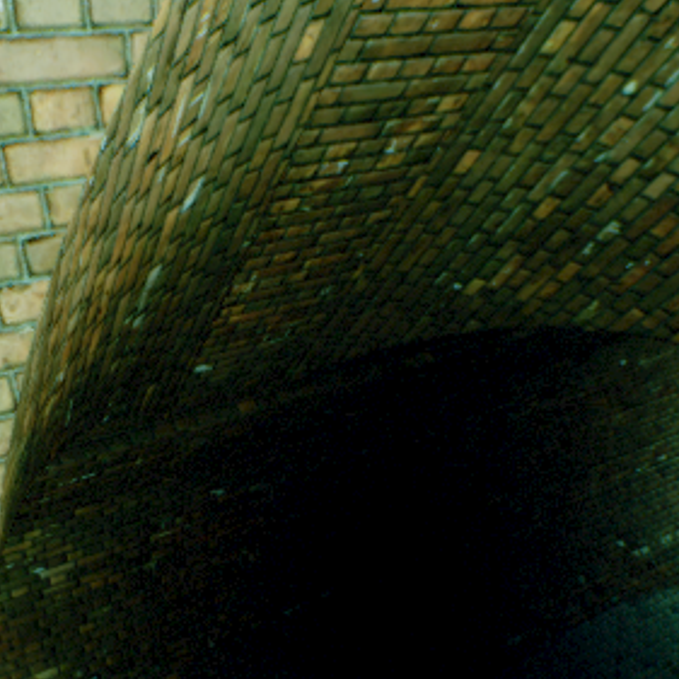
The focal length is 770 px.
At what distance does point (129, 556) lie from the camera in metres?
5.90

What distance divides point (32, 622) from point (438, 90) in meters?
4.64

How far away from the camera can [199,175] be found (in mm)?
2806

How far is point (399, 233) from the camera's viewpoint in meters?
4.27

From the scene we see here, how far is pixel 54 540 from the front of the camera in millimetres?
5349

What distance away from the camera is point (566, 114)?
12.7ft

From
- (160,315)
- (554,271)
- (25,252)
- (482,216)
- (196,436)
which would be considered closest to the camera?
(25,252)

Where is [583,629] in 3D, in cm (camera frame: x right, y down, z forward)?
(265, 323, 860)

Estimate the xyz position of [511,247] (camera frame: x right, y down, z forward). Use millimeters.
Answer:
(859, -429, 4519)

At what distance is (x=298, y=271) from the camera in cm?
412

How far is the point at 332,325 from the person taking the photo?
484 centimetres

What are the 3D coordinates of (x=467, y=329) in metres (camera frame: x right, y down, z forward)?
(0.74, -0.01, 5.06)

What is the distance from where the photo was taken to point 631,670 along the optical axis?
859 cm

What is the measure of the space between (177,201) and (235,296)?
123 centimetres

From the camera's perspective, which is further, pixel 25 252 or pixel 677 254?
pixel 677 254

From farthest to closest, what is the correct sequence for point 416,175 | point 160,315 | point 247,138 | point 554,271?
1. point 554,271
2. point 416,175
3. point 160,315
4. point 247,138

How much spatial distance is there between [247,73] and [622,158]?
84.3 inches

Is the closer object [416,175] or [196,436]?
[416,175]

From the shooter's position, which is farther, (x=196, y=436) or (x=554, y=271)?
(x=196, y=436)

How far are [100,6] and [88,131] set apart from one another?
0.24m

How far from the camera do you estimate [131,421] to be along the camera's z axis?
453 centimetres

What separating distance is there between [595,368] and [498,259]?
4.70m

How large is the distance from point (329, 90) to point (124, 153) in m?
1.23
